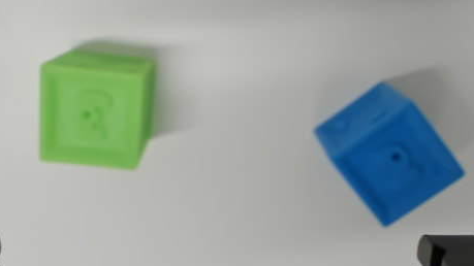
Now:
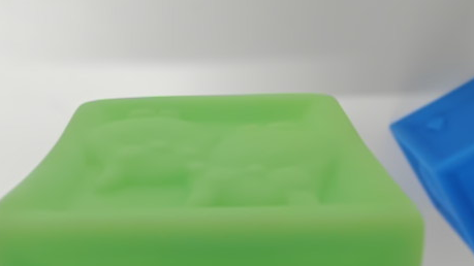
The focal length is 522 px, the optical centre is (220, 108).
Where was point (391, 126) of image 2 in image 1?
[315, 130]
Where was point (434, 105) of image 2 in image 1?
[343, 111]
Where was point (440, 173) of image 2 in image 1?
[338, 158]
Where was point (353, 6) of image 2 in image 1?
[273, 45]
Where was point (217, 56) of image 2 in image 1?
[180, 90]
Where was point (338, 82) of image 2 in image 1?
[271, 101]
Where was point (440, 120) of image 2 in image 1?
[344, 121]
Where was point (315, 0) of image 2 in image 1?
[245, 43]
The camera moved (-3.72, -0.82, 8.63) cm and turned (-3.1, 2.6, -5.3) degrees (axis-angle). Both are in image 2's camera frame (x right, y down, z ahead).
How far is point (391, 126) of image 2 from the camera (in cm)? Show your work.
Match in image 1: (315, 130)
Lens distortion: small
Corrected for the turn = (315, 130) rotated by (3.1, -2.6, 5.3) degrees = (290, 109)
Parallax in x = 290 - 391 = -101 px
Pixels from centre = 290 - 220 = 70 px
Depth = (focal length × move right - pixels from centre × move ahead) / parallax = (522 × (-3.72) - 70 × 8.63) / (-101) = (-1941.84 - 604.1) / (-101) = -2545.94 / (-101) = 25.2 cm
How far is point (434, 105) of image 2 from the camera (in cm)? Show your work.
Match in image 1: (343, 111)
Lens distortion: small
Corrected for the turn = (343, 111) rotated by (3.1, -2.6, 5.3) degrees = (319, 93)
Parallax in x = 319 - 434 = -115 px
Pixels from centre = 319 - 220 = 99 px
Depth = (focal length × move right - pixels from centre × move ahead) / parallax = (522 × (-3.72) - 99 × 8.63) / (-115) = (-1941.84 - 854.37) / (-115) = -2796.21 / (-115) = 24.3 cm
